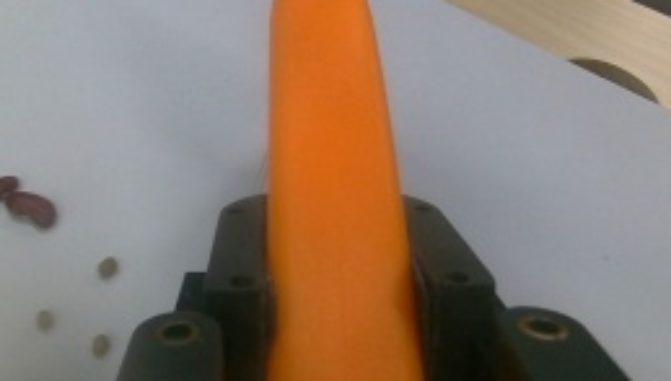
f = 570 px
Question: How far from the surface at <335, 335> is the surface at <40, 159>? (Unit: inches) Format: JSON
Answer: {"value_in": 5.4}

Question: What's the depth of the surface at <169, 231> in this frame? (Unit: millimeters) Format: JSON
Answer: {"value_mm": 162}

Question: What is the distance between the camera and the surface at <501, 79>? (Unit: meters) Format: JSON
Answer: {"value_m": 0.226}

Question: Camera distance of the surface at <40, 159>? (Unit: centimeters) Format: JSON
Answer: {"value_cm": 16.9}

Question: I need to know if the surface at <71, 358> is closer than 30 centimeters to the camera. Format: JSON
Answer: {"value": true}

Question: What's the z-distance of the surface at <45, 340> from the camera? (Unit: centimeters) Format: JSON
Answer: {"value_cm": 13.6}

